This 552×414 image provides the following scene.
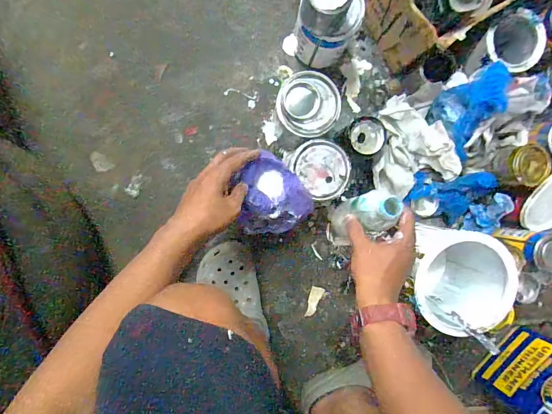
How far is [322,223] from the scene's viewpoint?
70.8cm

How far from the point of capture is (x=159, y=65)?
2.204 ft

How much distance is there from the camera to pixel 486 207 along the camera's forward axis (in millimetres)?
687

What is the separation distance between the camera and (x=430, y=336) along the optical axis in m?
0.725

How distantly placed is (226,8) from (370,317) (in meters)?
0.630

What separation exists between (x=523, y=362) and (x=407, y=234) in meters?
0.456

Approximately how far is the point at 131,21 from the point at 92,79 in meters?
0.133

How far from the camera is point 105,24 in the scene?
0.645 m

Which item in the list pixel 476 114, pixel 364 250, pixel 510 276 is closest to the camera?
pixel 364 250

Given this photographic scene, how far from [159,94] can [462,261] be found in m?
0.684

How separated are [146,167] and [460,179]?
2.031ft

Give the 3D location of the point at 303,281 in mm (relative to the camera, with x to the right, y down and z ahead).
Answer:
(56, 160, 712)

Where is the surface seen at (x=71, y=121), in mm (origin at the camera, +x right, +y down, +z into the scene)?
(-377, -156, 629)

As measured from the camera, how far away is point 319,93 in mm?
563

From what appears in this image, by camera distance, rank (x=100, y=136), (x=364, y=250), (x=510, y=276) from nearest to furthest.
1. (x=364, y=250)
2. (x=510, y=276)
3. (x=100, y=136)

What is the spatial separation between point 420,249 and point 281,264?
0.903 feet

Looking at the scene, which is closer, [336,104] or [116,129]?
[336,104]

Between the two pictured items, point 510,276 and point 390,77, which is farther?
point 390,77

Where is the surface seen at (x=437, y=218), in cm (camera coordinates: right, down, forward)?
(33.6, 2.7, 71.4)

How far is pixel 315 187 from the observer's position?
22.58 inches

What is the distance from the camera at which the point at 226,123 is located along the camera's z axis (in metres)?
0.692

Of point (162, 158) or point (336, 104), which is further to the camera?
point (162, 158)

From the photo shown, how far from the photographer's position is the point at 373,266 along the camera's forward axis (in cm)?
43.4
